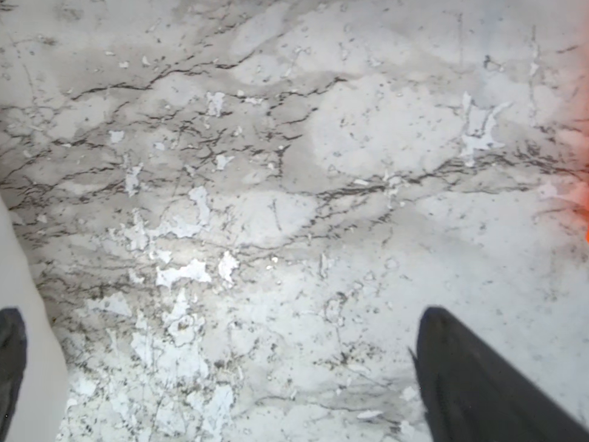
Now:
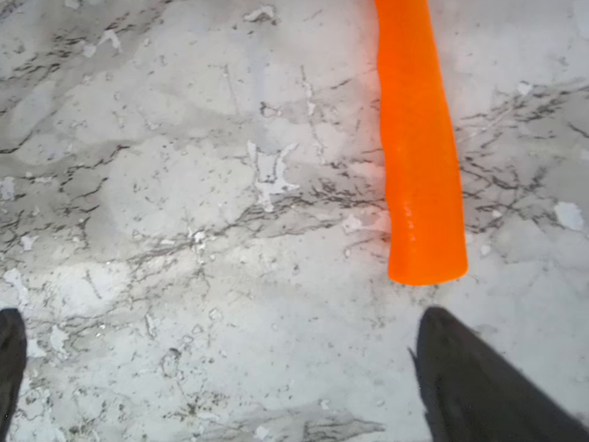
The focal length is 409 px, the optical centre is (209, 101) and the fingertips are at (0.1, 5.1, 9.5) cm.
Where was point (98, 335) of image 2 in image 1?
[268, 267]
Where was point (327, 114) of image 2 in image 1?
[547, 77]
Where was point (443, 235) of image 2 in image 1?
out of view
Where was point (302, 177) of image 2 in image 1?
[509, 136]
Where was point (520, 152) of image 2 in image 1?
out of view
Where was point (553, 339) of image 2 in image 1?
out of view
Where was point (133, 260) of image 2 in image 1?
[322, 195]
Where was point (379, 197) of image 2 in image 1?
[580, 168]
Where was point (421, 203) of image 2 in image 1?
out of view
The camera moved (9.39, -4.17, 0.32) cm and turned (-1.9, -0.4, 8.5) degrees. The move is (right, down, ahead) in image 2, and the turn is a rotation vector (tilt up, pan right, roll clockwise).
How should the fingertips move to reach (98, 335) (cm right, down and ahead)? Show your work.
Same point in image 1: (268, 267)
Lens distortion: small
With the camera's turn undone = (268, 267) rotated by (1.9, 0.4, -8.5) degrees = (293, 241)
Shift in x = 293 - 98 = 195 px
Pixels from centre = 293 - 209 = 84 px
Depth = (focal length * move right - pixels from centre * move ahead) / shift = (409 * 9.39 - 84 * 0.32) / 195 = (3840.51 - 26.88) / 195 = 3813.63 / 195 = 19.6 cm
Right of the camera: about -5.3 cm
Down from the camera: about 10.5 cm
From the fingertips = (right, down, depth) - fingertips = (-5.3, 10.5, 19.6) - (0.1, 5.1, 9.5) = (-5.4, 5.4, 10.1) cm
Would the fingertips close on that exact spot? no
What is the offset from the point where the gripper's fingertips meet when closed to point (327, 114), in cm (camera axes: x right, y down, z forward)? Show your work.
Same point in image 1: (547, 77)
Lens distortion: small
With the camera's turn undone = (547, 77) rotated by (1.9, 0.4, -8.5) degrees = (545, 13)
Shift in x = 545 - 327 = 218 px
Pixels from centre = 545 - 209 = 336 px
Depth = (focal length * move right - pixels from centre * move ahead) / shift = (409 * 9.39 - 336 * 0.32) / 218 = (3840.51 - 107.52) / 218 = 3732.99 / 218 = 17.1 cm
Right of the camera = (x - centre x) * depth / focal length = (327 - 209) * 17.1 / 409 = 4.9 cm
Down from the camera = (y - centre y) * depth / focal length = (114 - 101) * 17.1 / 409 = 0.5 cm
From the fingertips = (right, down, depth) - fingertips = (4.9, 0.5, 17.1) - (0.1, 5.1, 9.5) = (4.8, -4.6, 7.6) cm
Would the fingertips close on that exact spot? no
